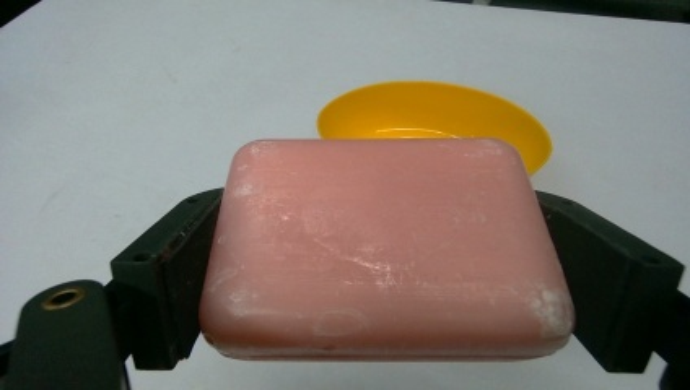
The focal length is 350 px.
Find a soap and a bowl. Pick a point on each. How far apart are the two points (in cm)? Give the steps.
Soap: at (383, 244), depth: about 7.2 cm
Bowl: at (432, 114), depth: about 22.3 cm
Gap in the image plane: about 7.8 cm
Depth gap = 22.3 - 7.2 = 15.1 cm
Total distance = sqrt(gap in the image plane^2 + depth gap^2) = sqrt(7.8^2 + 15.1^2) = 17.0 cm
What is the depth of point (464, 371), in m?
0.179
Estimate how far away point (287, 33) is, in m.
0.371
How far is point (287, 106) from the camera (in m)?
0.308
